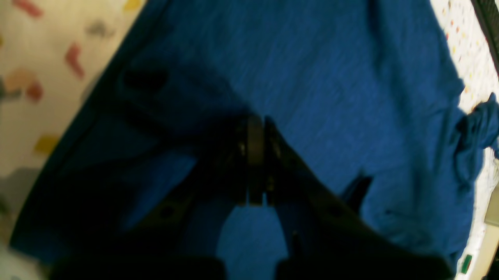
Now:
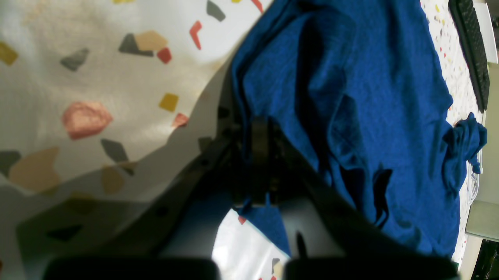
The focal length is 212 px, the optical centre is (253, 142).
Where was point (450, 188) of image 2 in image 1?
[463, 181]
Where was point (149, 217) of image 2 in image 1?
on the gripper
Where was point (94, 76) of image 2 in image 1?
out of view
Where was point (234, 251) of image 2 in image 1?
out of view
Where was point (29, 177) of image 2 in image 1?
out of view
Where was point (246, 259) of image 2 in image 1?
out of view
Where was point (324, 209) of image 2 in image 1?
on the gripper
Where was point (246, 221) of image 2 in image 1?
hidden
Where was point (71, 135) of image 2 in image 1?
out of view
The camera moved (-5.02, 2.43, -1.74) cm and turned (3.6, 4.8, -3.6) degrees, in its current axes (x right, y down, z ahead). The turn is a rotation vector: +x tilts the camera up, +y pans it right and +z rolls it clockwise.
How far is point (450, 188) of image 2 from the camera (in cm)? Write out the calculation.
Match in image 1: (463, 181)
Lens distortion: small
With the camera's turn undone = (463, 181) rotated by (-3.6, -4.8, 3.6) degrees = (430, 203)
Disparity in x = 430 - 450 = -20 px
Pixels from centre = 430 - 253 = 177 px
Depth = (focal length × move right - pixels from centre × move ahead) / disparity = (212 × (-5.02) - 177 × (-1.74)) / (-20) = (-1064.24 - (-307.98)) / (-20) = -756.26 / (-20) = 37.8 cm
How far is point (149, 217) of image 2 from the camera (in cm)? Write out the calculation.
Match in image 1: it moves with the camera, so can't triangulate
Estimated depth ≈ 6.1 cm
